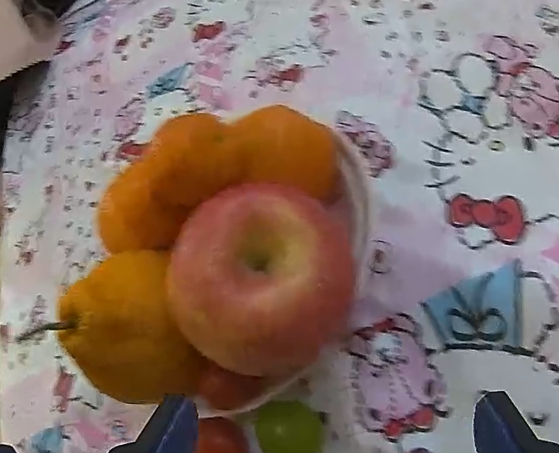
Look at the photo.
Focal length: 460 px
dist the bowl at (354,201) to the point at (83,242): 26.2 cm.
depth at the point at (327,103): 30.2 cm.
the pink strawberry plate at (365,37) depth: Pink strawberry plate not visible.
